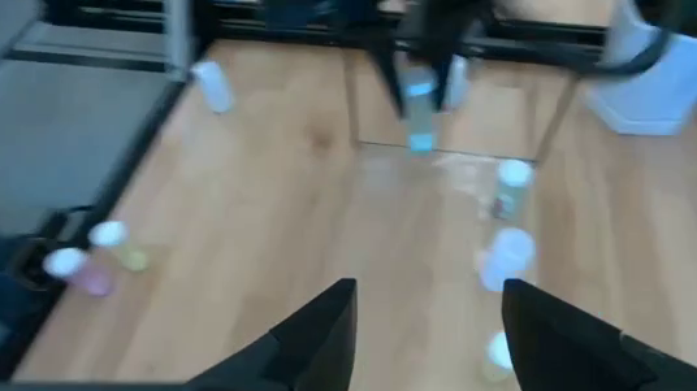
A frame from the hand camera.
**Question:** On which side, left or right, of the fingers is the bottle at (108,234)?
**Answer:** Left

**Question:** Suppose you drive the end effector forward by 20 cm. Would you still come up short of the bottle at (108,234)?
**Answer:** Yep

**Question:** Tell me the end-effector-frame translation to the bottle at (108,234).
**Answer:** Left 27.9 cm, down 8.8 cm, forward 27.4 cm

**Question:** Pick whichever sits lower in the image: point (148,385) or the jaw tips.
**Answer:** Point (148,385)

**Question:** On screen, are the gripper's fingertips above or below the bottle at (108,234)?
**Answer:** Below

